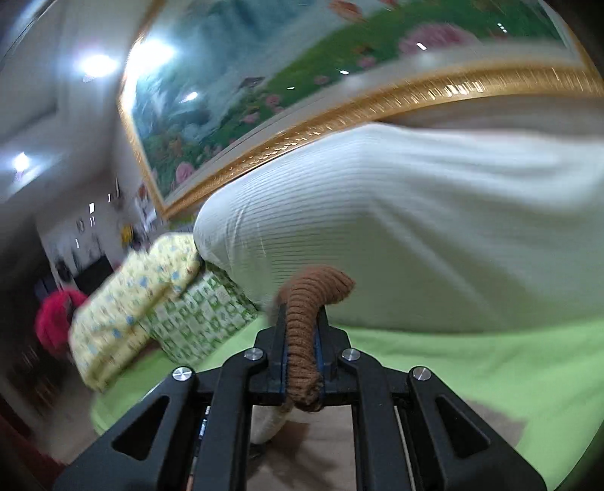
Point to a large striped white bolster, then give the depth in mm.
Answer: 415,227, 325 mm
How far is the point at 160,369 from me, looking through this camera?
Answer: 567 mm
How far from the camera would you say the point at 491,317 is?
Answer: 302 mm
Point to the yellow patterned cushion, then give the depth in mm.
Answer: 132,298, 559 mm
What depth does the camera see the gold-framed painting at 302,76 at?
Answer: 510 mm
